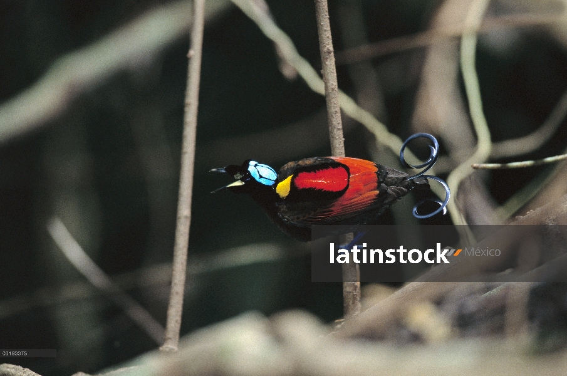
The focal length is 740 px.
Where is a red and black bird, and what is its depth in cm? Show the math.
Position in the image: (322, 191)
Endpoints: (215, 191), (427, 187)
Apparent size = √((427 − 215)² + (191 − 187)²) = 212 px
Actual size ≈ 16.0 cm
Distance from the camera = focal length × actual size / apparent size = 740 × 16.0 / 212 = 55.8 cm
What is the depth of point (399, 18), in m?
0.650
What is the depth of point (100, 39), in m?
0.687
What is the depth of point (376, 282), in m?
0.589
